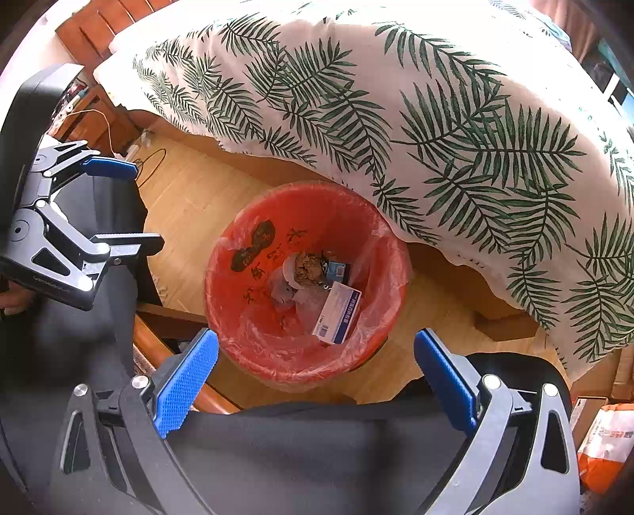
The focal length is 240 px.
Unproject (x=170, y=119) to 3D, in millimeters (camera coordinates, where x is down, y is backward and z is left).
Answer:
(-386, -485, 382)

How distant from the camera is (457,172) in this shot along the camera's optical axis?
0.176m

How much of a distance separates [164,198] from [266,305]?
2.195ft

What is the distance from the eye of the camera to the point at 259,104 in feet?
0.941

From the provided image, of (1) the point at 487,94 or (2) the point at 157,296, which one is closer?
(1) the point at 487,94

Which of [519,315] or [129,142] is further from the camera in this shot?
[129,142]

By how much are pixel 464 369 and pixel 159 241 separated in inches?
7.26

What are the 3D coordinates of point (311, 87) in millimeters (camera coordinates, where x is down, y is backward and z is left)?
(-184, -207, 2)

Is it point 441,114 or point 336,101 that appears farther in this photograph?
point 336,101

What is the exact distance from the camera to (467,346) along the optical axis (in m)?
0.525

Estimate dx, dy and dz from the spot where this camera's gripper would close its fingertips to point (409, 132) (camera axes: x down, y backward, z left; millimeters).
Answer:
(-153, -53, -84)

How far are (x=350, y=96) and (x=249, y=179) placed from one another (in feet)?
2.087

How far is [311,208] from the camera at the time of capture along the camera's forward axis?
42.1 cm

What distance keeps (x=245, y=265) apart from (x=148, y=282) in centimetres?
19.0

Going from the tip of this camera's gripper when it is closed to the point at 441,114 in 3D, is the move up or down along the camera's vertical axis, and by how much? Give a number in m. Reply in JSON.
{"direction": "up", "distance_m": 0.153}

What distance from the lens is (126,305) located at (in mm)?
189

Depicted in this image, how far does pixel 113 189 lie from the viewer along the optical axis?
220 mm

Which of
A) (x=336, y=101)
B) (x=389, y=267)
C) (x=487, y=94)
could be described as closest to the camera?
(x=487, y=94)

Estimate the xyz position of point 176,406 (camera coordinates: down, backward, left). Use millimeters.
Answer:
(52, -67, 49)

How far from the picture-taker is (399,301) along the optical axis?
0.307 meters

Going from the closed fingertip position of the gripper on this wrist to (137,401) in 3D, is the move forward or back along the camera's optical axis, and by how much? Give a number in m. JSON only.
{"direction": "back", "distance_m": 0.076}

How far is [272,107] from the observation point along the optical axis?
28.0 cm

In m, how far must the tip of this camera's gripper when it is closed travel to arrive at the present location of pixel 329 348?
0.281

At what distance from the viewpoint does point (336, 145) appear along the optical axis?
26.8cm

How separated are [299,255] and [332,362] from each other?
0.291 metres

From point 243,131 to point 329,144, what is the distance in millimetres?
165

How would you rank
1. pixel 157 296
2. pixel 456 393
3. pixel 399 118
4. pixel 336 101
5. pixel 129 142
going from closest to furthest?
1. pixel 456 393
2. pixel 399 118
3. pixel 336 101
4. pixel 157 296
5. pixel 129 142
